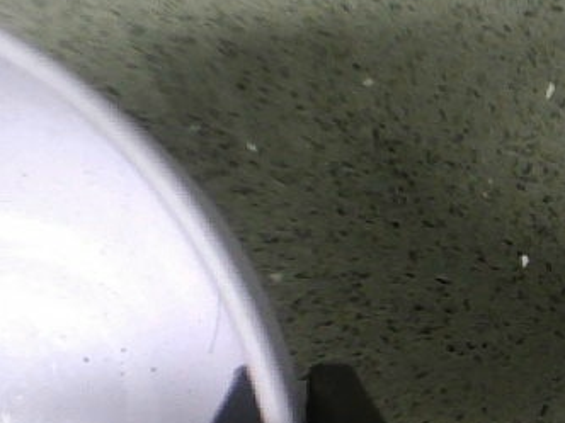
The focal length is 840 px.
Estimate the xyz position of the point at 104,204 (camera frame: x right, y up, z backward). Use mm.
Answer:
(-30, 1, -143)

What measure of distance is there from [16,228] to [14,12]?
12.8 centimetres

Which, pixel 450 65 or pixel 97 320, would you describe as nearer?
pixel 97 320

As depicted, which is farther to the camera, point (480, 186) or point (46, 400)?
point (480, 186)

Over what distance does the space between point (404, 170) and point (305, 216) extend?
0.033 metres

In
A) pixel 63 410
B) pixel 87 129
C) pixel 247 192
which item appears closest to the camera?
pixel 87 129

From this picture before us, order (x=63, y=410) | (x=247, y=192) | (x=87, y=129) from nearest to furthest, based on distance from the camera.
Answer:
1. (x=87, y=129)
2. (x=63, y=410)
3. (x=247, y=192)

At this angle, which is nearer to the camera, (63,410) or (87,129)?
(87,129)

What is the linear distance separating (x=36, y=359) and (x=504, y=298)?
14.2 cm

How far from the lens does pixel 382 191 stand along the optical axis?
0.251 metres

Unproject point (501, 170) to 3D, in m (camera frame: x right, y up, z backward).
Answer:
(0.065, 0.012, -0.252)

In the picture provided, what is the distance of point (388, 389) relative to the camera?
244 mm

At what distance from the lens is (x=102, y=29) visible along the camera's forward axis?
257mm

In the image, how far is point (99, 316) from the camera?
0.153 m

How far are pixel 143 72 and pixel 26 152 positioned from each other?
118 mm

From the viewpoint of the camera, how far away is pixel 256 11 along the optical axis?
258 mm

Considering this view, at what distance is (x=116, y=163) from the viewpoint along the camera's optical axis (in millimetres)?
138

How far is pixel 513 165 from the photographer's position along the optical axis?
0.827 feet

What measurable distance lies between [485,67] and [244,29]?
7.4 cm

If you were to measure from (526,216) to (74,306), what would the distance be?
147 mm

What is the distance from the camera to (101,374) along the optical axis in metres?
0.155

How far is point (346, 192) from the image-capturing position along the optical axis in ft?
0.824

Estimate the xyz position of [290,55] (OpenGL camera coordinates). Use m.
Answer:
(0.002, 0.047, -0.256)
